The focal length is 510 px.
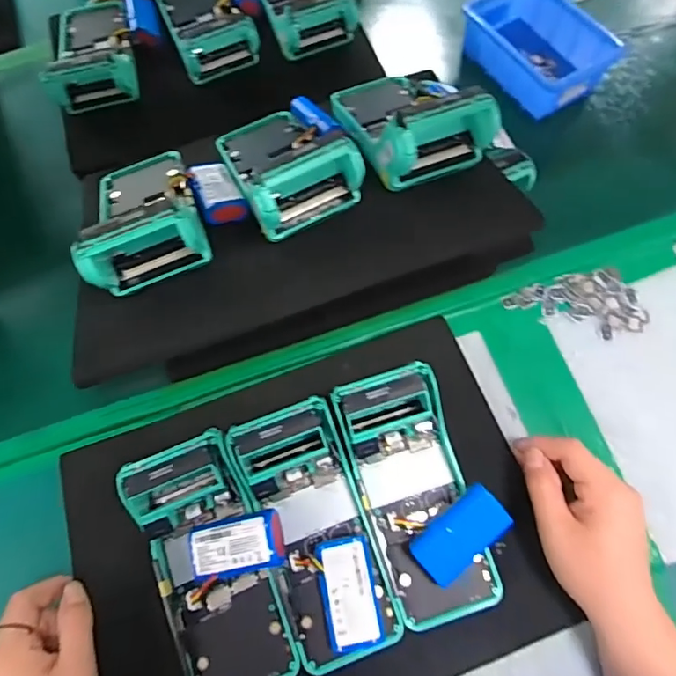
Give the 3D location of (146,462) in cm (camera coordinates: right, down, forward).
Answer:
(-13.2, 8.5, 35.4)

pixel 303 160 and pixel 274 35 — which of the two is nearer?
pixel 303 160

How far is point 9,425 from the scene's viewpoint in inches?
17.35

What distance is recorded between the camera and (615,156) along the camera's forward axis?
0.517 metres

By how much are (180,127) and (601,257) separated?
459 millimetres

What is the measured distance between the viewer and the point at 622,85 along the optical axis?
532 mm

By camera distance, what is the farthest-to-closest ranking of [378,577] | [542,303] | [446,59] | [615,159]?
1. [446,59]
2. [615,159]
3. [542,303]
4. [378,577]

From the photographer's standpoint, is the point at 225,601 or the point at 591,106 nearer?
the point at 225,601

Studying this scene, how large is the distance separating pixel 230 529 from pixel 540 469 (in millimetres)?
225

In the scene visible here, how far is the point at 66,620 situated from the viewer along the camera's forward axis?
1.165ft

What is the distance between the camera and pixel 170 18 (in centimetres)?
56.0

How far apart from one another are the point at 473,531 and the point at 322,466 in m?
0.114

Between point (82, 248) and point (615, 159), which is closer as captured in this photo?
point (82, 248)

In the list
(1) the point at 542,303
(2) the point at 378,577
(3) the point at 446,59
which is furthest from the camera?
(3) the point at 446,59

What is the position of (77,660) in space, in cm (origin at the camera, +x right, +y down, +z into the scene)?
(-17.1, 21.1, 34.5)

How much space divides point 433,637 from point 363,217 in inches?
11.95

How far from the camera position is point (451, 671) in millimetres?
364

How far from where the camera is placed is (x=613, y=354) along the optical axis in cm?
44.6

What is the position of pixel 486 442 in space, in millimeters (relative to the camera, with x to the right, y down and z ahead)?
(120, 84, 416)

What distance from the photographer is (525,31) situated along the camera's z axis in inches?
22.73

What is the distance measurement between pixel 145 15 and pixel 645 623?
0.727 metres

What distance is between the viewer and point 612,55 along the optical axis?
1.613 ft

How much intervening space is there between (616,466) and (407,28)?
594 mm
